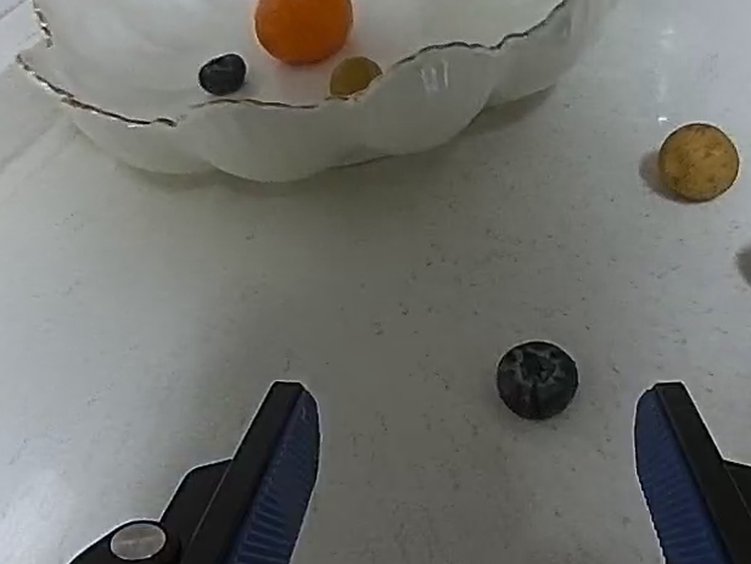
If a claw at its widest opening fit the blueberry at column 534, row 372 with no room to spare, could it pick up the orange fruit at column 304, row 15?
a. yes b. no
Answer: b
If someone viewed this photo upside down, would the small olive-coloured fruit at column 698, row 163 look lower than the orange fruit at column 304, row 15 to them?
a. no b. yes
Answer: a
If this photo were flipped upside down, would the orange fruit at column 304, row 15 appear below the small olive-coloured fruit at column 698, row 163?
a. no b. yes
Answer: b
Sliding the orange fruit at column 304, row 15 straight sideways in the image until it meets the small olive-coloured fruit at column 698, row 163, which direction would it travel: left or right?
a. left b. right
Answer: b
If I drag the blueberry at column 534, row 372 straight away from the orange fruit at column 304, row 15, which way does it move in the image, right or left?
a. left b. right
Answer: b
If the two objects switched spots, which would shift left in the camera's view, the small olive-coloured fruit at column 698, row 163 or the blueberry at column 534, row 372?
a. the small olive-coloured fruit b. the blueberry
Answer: a
